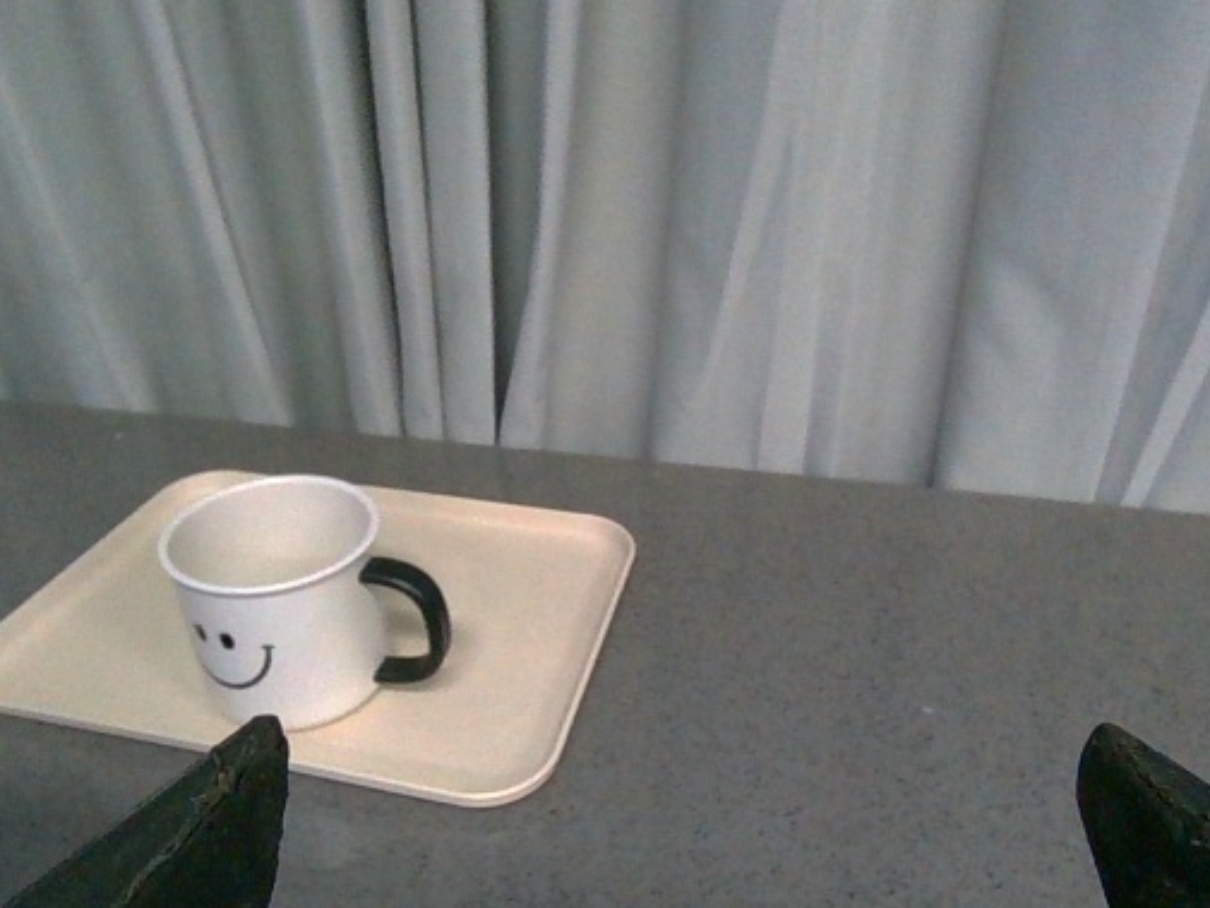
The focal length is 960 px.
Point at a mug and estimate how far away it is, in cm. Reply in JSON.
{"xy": [294, 596], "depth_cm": 39.4}
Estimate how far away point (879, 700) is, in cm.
46.3
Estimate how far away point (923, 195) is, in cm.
55.6
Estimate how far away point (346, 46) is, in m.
0.561
